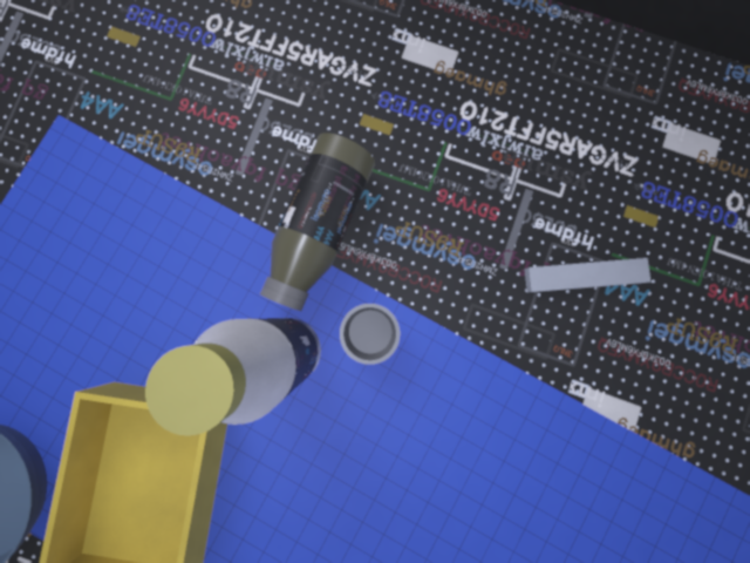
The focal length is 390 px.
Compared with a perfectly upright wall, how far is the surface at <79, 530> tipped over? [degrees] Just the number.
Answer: 0
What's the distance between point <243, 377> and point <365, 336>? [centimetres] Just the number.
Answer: 14
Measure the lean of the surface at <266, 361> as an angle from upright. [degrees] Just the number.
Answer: 19
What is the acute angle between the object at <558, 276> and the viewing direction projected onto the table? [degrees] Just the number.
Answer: 87
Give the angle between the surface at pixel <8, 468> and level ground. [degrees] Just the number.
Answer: 0
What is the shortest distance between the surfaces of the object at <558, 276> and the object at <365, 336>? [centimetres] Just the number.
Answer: 10
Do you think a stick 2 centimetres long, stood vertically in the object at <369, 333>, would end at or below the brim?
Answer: yes
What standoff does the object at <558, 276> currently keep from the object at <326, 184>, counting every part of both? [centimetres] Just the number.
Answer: 13
